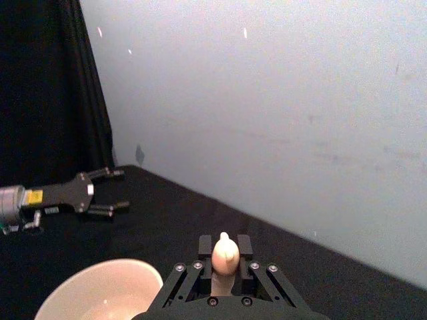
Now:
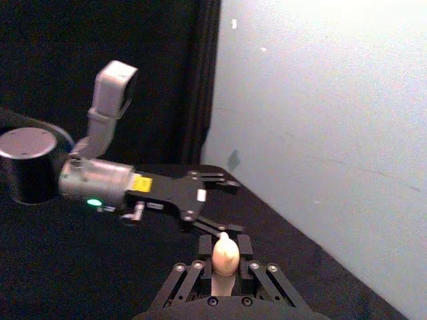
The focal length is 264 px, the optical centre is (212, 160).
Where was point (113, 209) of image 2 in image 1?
[15, 225]
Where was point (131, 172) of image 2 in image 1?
[19, 190]
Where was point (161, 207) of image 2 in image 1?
[57, 208]
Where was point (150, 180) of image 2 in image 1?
[41, 191]
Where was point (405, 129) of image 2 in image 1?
[236, 94]
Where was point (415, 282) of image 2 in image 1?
[272, 200]
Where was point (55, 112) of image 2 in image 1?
out of view
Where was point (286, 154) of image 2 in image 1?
[174, 135]
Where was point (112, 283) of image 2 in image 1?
[37, 287]
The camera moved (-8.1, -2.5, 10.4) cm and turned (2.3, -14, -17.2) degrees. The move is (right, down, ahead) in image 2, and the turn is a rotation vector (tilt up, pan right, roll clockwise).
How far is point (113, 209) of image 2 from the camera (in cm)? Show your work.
Match in image 1: (15, 225)
Lens distortion: small
Without the rotation = (15, 225) rotated by (-2.3, 14, 17.2) degrees = (90, 182)
Parallax in y = 182 - 209 = -27 px
Pixels from centre = 182 - 160 = 22 px
Depth = (focal length * move down - pixels from centre * move ahead) / parallax = (264 * (-2.5) - 22 * 10.4) / (-27) = (-660 - 228.8) / (-27) = -888.8 / (-27) = 32.9 cm
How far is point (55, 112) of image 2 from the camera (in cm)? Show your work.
Match in image 1: out of view, so can't triangulate
Depth by eye ~ 81.7 cm
